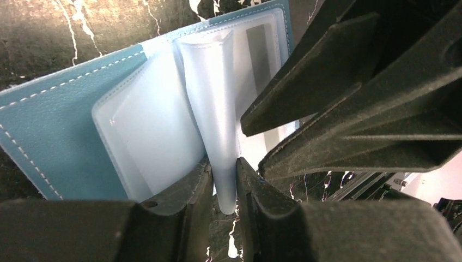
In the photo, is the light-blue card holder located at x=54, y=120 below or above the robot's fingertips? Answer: above
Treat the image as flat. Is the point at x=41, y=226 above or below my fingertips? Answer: below
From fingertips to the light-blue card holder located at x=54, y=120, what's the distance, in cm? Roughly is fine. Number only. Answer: 9
